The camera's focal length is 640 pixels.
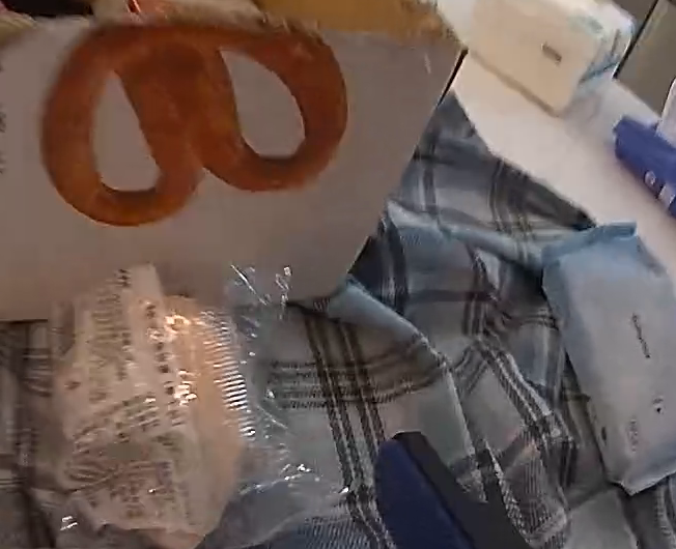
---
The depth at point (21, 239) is 5.3 inches.
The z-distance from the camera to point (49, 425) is 5.5 inches.
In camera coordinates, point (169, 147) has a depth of 5.2 inches.
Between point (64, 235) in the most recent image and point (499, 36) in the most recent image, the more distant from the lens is point (499, 36) in the most recent image.
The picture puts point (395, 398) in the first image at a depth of 7.6 inches.
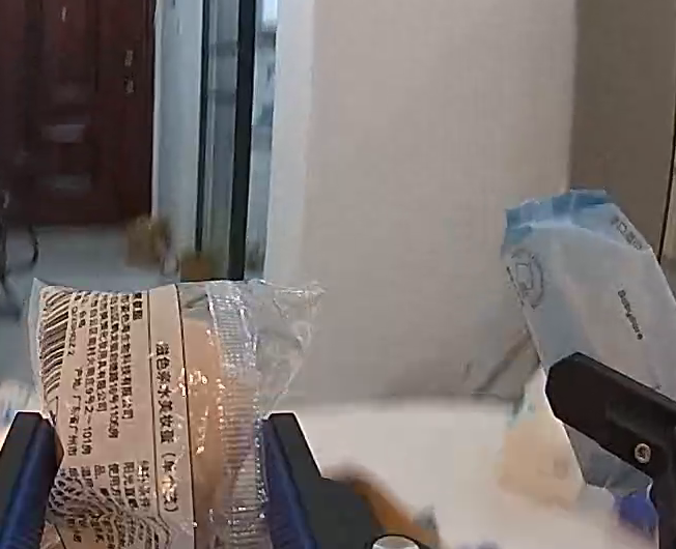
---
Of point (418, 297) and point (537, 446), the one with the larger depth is point (418, 297).
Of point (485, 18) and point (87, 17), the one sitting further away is point (87, 17).
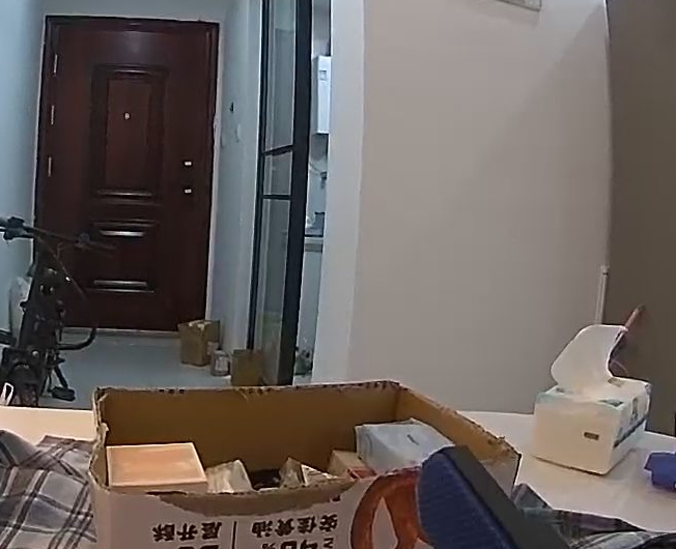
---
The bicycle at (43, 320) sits 91.7 inches from the camera.
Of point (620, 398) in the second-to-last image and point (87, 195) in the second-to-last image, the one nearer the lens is point (620, 398) in the second-to-last image.
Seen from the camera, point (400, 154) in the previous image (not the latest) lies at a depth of 69.8 inches.
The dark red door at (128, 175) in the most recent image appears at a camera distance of 160.0 inches.
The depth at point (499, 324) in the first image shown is 8.8 inches.
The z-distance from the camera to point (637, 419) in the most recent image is 23.8 inches.
